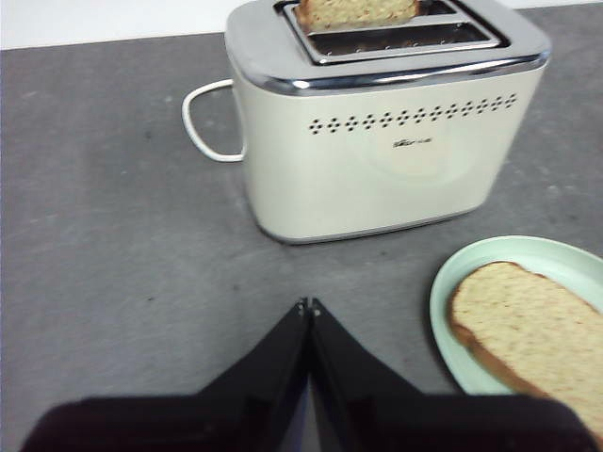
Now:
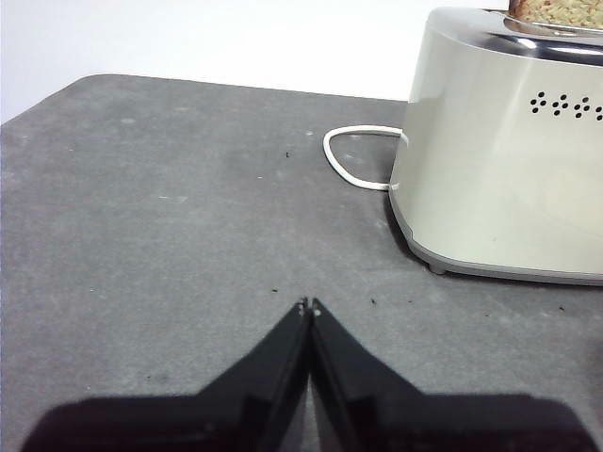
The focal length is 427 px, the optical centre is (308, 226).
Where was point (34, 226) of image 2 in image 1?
out of view
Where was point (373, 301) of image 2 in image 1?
[235, 287]
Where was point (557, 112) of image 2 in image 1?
[333, 130]
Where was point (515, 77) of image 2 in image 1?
[293, 111]
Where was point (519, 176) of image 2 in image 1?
[322, 176]
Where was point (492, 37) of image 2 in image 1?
[271, 79]
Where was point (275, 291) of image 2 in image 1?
[151, 299]
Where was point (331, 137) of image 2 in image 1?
[190, 102]
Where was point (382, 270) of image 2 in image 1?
[243, 253]
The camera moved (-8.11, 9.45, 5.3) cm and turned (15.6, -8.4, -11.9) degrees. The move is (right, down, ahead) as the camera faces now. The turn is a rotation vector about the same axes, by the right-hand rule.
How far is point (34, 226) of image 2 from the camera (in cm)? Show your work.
Same point in image 1: out of view, so can't triangulate
Depth ≈ 35.8 cm
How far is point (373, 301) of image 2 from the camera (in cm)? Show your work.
Same point in image 1: (235, 287)
Lens distortion: small
With the camera's turn undone = (235, 287) rotated by (-15.6, 8.4, 11.9) degrees = (271, 399)
Parallax in x = 271 - 373 = -102 px
Pixels from centre = 271 - 308 = -37 px
Depth = (focal length · move right - pixels from centre · move ahead) / parallax = (427 · (-8.11) - (-37) · 5.3) / (-102) = (-3462.97 - (-196.1)) / (-102) = -3266.87 / (-102) = 32.0 cm
